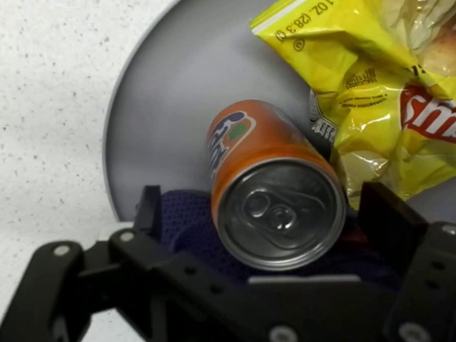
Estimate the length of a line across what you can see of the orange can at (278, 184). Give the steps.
Actual size ≈ 5.2 cm
Opposite edges: (212, 187), (340, 182)
Apparent size = sqrt((340 - 212)^2 + (187 - 182)^2) = 128 px
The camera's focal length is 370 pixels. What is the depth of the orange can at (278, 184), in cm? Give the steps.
Distance from the camera = focal length * actual size / apparent size = 370 * 5.2 / 128 = 15.0 cm
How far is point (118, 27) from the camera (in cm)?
22.7
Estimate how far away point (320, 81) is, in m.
0.195
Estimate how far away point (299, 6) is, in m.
0.180
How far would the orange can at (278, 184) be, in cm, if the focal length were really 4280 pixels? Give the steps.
Distance from the camera = focal length * actual size / apparent size = 4280 * 5.2 / 128 = 173.9 cm
